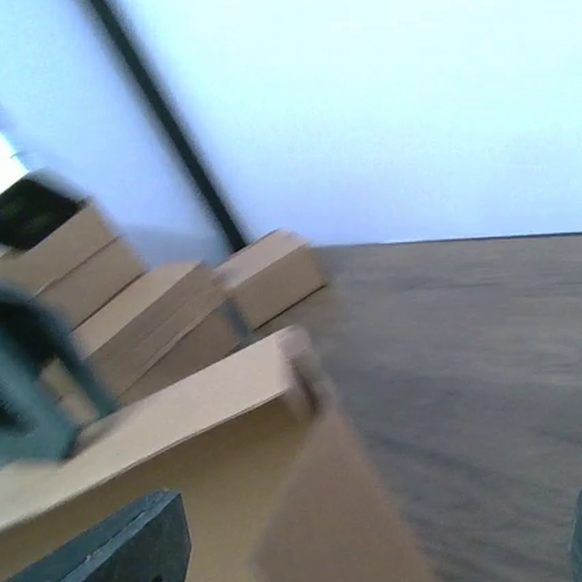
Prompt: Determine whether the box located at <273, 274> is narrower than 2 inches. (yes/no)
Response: no

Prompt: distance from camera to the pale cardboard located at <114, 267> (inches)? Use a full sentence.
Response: Seen from the camera, the pale cardboard located at <114, 267> lies at a depth of 24.9 inches.

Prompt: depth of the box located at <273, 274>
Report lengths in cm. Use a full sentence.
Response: From the lens, the box located at <273, 274> is about 64.4 centimeters away.

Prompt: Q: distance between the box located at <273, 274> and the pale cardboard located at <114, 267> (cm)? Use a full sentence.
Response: The distance of the box located at <273, 274> from the pale cardboard located at <114, 267> is about 18.7 centimeters.

